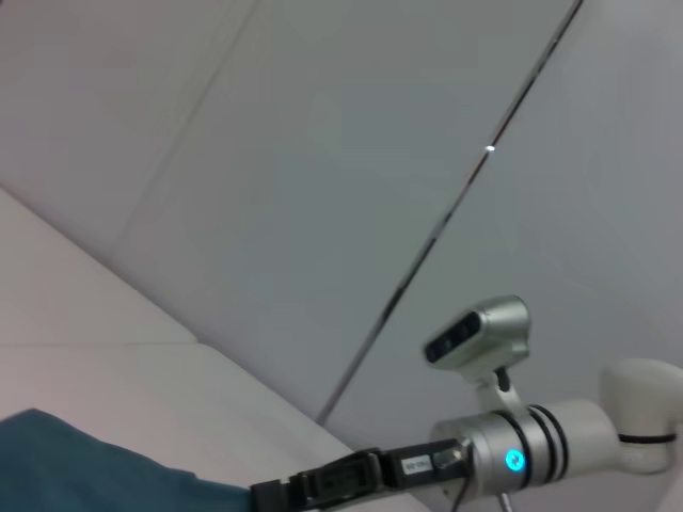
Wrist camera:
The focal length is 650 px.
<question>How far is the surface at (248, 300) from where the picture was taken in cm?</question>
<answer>roughly 88.7 centimeters</answer>
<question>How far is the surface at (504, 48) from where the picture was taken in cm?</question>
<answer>roughly 82.2 centimeters</answer>
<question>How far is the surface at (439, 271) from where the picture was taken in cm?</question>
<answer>roughly 82.4 centimeters</answer>
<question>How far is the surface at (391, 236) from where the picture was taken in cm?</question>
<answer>roughly 84.3 centimeters</answer>
